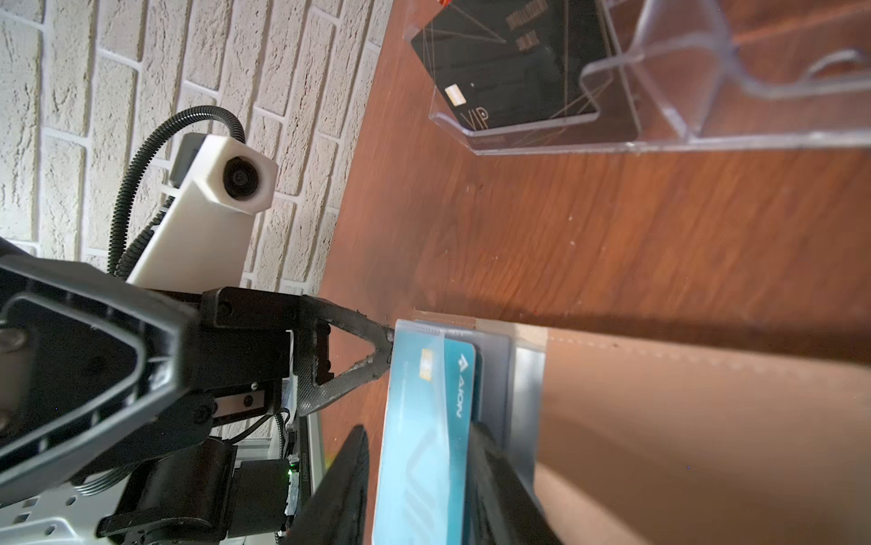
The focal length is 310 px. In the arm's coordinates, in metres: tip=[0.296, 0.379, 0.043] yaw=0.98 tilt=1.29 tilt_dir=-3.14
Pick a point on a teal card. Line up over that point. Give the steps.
Teal card: pixel (424, 425)
Where the gripper would land: (454, 438)
Offset right in the image ≈ -0.015 m
Offset up in the image ≈ 0.004 m
Image right, in the arm's axes = (cos(yaw), sin(yaw)) = (cos(0.98), sin(0.98)) = (0.557, 0.830)
Image up, in the arm's axes = (-sin(yaw), cos(yaw)) = (-0.830, 0.557)
Move = offset right × image right + offset up × image up = -0.015 × (0.557, 0.830) + 0.004 × (-0.830, 0.557) = (-0.012, -0.010) m
New position = tip + move = (0.296, 0.379) + (-0.012, -0.010) = (0.284, 0.369) m
Distance to move = √((-0.012)² + (-0.010)²) = 0.016 m
Lined up before moving (within 0.02 m)? 0.016 < 0.02, so yes
